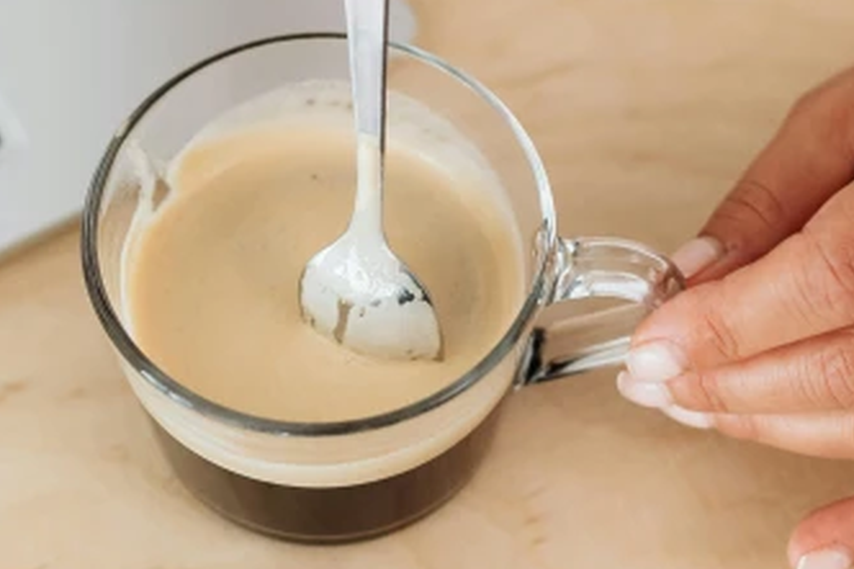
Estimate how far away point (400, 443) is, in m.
0.49
